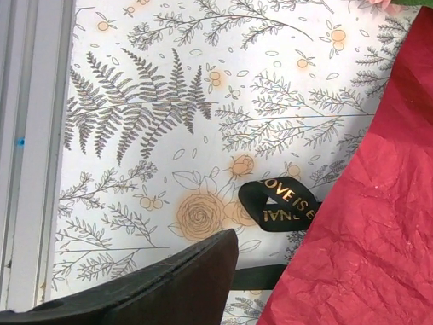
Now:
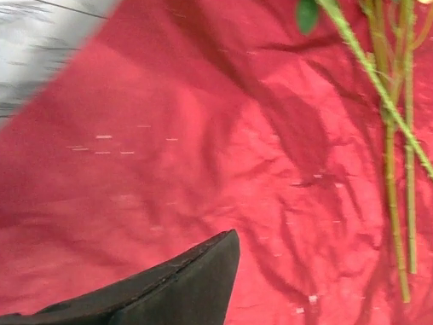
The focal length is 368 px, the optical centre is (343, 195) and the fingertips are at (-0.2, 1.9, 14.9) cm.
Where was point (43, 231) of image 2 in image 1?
[350, 244]
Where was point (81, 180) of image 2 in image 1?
[365, 214]
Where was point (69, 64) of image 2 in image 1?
[356, 147]
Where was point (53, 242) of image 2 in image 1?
[354, 251]
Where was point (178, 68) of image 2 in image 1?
[414, 136]
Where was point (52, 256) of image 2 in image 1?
[354, 259]
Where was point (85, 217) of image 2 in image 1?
[369, 236]
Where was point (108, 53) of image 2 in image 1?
[375, 137]
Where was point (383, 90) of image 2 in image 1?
out of view
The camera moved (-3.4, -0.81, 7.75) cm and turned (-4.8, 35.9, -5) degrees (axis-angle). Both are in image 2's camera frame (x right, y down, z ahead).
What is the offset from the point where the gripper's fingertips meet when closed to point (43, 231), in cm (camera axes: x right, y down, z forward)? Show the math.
Same point in image 1: (350, 244)
Lens distortion: too large to triangulate
Depth by eye ≈ 17.1 cm
Right of the camera ≈ -14.2 cm
Down from the camera ≈ 1.7 cm
From the fingertips = (right, down, depth) − fingertips = (-14.2, 1.7, 17.1) − (-0.2, 1.9, 14.9) = (-14.0, -0.2, 2.2) cm
Is that point where the fingertips would close? no
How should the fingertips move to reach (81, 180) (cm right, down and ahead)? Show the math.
Same point in image 1: (365, 214)
Lens distortion: small, but the shift is too small to rely on once the turn is undone
Depth by eye ≈ 17.6 cm
Right of the camera ≈ -12.7 cm
Down from the camera ≈ -0.7 cm
From the fingertips = (right, down, depth) − fingertips = (-12.7, -0.7, 17.6) − (-0.2, 1.9, 14.9) = (-12.5, -2.6, 2.7) cm
Is that point where the fingertips would close? no
